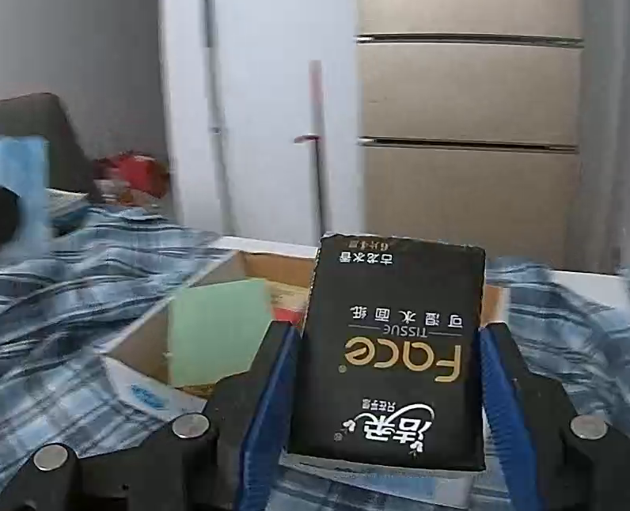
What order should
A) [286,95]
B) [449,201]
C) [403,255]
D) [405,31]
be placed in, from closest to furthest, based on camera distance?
[403,255] → [405,31] → [449,201] → [286,95]

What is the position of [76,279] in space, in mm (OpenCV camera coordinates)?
(-234, 28, 436)

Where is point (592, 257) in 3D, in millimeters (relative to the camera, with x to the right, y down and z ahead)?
(1007, 24, 1576)

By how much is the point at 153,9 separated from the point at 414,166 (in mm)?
3124

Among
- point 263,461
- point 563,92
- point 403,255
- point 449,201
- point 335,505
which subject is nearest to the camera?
point 263,461

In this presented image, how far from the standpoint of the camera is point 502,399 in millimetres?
92

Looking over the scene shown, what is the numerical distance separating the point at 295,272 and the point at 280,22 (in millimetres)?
1428

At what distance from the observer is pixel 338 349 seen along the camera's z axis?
119mm

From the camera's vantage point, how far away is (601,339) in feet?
0.948

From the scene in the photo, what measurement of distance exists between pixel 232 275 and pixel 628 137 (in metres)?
1.368

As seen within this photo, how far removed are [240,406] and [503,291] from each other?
0.987 ft

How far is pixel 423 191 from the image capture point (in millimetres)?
1151

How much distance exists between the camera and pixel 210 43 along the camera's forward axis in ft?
5.567

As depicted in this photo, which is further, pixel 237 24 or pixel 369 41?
pixel 237 24

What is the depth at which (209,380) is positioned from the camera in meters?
0.277

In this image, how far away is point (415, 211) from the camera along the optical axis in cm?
118.1

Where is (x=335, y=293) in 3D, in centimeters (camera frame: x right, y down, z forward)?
(0.5, 1.0, 12.7)

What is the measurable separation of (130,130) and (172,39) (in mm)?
1810

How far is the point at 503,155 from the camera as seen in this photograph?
1044 mm

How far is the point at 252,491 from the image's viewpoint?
7.9 cm

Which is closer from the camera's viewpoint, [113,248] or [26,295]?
[26,295]

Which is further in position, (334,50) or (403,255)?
(334,50)

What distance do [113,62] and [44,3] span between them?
29.35 inches
